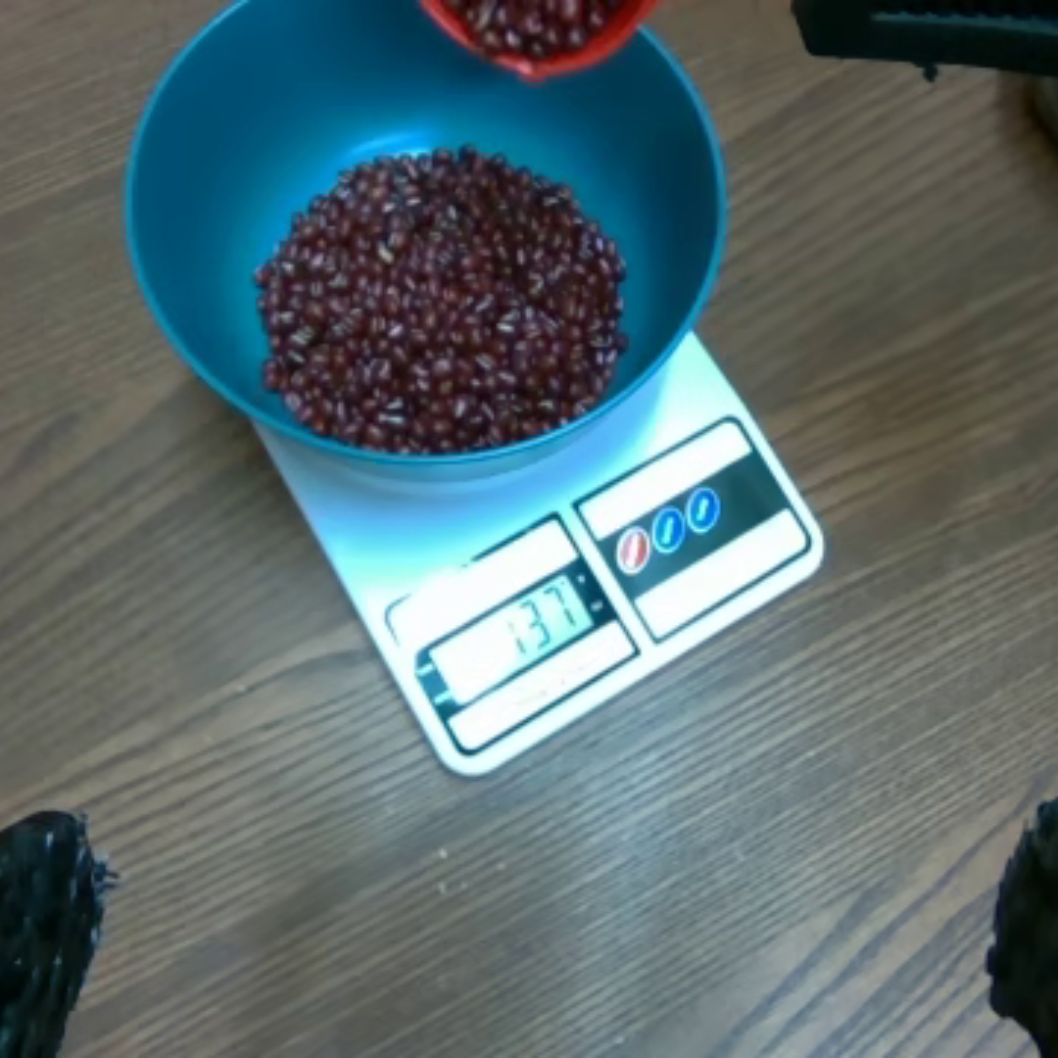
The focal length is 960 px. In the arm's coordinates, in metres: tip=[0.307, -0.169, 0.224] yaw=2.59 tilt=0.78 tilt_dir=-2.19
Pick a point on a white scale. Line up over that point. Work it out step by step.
White scale: pixel (539, 577)
Going straight down, the gripper lands at: (515, 853)
Offset right in the picture ≈ 0.006 m
Offset up in the picture ≈ 0.088 m
Picture right, in the arm's axes = (cos(yaw), sin(yaw)) = (cos(2.59), sin(2.59)) = (-0.852, 0.524)
Picture up, in the arm's axes = (-sin(yaw), cos(yaw)) = (-0.524, -0.852)
Move = offset right · picture right + offset up · picture up = 0.006 · (-0.852, 0.524) + 0.088 · (-0.524, -0.852) = (-0.051, -0.072) m
Target = tip + move = (0.307, -0.169) + (-0.051, -0.072) = (0.256, -0.241) m
Distance to move = √((-0.051)² + (-0.072)²) = 0.088 m
Already lined up (within 0.02 m)? 0.088 ≥ 0.02, so no
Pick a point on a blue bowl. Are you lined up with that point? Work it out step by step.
Blue bowl: pixel (315, 86)
Going straight down, the gripper lands at: (515, 853)
Offset right in the picture ≈ -0.073 m
Offset up in the picture ≈ 0.240 m
Picture right, in the arm's axes = (cos(yaw), sin(yaw)) = (cos(2.59), sin(2.59)) = (-0.852, 0.524)
Picture up, in the arm's axes = (-sin(yaw), cos(yaw)) = (-0.524, -0.852)
Move = offset right · picture right + offset up · picture up = -0.073 · (-0.852, 0.524) + 0.240 · (-0.524, -0.852) = (-0.064, -0.243) m
Target = tip + move = (0.307, -0.169) + (-0.064, -0.243) = (0.243, -0.412) m
Distance to move = √((-0.064)² + (-0.243)²) = 0.251 m
Lined up (within 0.02 m)? 0.251 ≥ 0.02, so no
